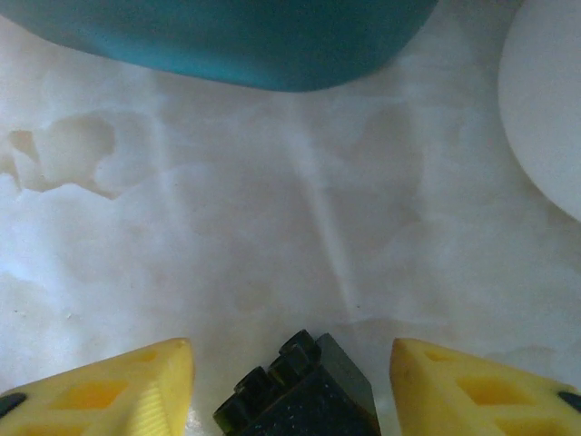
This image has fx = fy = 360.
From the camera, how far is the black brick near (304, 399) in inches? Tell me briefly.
I'd estimate 3.0 in.
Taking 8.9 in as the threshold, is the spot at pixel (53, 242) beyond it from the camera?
no
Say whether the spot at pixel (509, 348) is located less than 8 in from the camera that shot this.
yes
